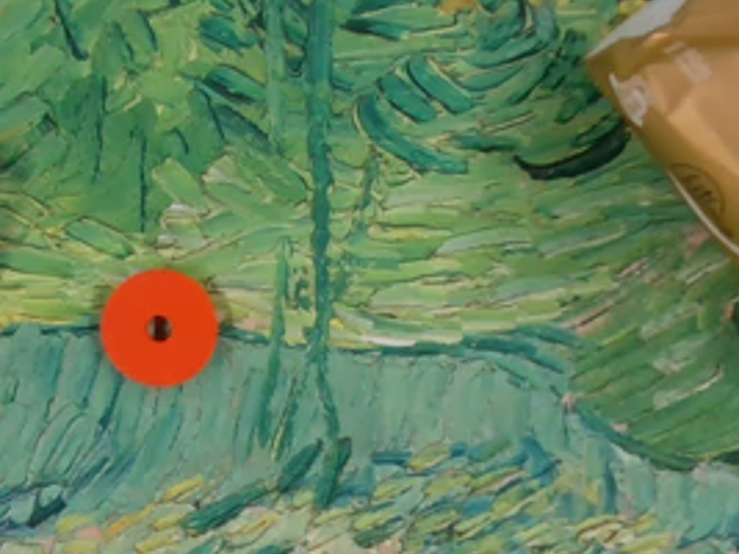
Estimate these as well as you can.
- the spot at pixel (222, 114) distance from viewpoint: 0.432 metres
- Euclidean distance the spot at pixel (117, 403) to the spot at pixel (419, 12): 0.173 metres
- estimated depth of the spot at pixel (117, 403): 0.431 metres
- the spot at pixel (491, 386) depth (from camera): 0.448 metres
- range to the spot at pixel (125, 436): 0.432 metres
